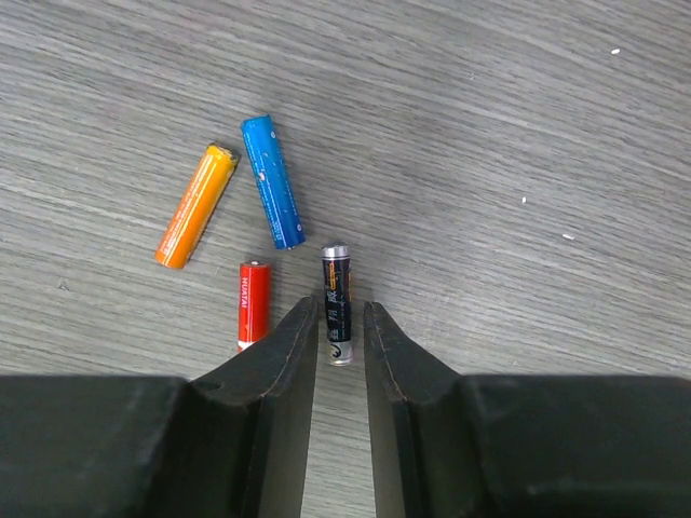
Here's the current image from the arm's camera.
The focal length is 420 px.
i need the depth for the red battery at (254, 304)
About 14.1 centimeters
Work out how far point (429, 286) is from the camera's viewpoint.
About 15.2 centimeters
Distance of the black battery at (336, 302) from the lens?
About 14.5 centimeters
